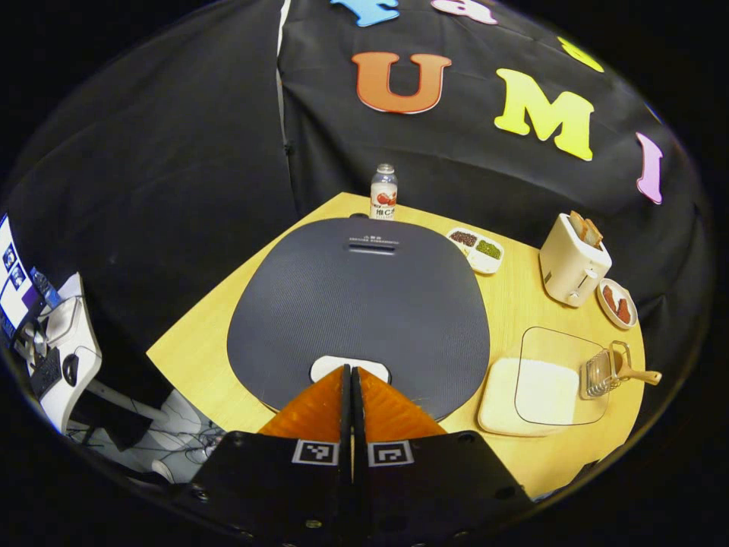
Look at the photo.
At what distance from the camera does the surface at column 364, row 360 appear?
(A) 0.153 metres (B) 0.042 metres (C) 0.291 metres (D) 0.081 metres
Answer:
A
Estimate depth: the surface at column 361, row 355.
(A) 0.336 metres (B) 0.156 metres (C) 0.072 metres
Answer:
B
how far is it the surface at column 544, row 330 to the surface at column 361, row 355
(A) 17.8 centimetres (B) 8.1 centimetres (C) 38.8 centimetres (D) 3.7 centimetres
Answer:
C
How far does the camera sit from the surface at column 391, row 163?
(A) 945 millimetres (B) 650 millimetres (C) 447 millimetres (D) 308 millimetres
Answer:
B
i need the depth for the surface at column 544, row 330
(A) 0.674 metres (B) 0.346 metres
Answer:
B
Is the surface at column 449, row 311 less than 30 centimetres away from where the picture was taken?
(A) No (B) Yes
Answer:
B
